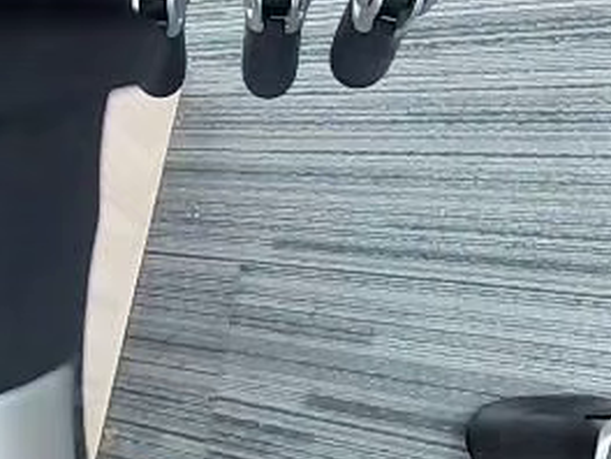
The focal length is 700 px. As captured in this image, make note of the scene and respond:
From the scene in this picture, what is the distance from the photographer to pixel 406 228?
0.675 meters

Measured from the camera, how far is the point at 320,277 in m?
0.685

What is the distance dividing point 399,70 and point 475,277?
22.0cm

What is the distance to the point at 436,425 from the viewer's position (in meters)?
0.617

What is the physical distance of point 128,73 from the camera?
61mm

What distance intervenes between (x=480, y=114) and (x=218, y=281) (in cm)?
29.3

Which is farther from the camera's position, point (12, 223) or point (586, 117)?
point (586, 117)

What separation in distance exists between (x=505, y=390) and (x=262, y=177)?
0.304 meters

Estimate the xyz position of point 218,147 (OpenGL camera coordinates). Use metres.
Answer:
(-0.096, 0.090, -0.762)

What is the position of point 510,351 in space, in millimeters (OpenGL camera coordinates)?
(165, -101, -619)

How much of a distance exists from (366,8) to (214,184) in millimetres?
594

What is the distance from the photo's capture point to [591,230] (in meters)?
0.629

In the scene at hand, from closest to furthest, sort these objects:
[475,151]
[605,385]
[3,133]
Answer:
1. [3,133]
2. [605,385]
3. [475,151]

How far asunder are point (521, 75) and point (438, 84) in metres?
0.071

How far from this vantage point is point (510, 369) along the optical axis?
2.016 feet

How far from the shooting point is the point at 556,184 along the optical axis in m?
0.648

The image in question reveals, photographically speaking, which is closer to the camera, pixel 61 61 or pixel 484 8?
pixel 61 61

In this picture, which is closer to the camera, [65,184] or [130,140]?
[65,184]

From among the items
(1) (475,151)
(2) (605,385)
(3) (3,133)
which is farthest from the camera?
(1) (475,151)

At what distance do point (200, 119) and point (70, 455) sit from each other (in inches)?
28.97

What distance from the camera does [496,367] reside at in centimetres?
61.8

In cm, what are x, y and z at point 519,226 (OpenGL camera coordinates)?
(17.8, 0.2, -64.7)

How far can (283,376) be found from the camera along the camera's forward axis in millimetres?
666
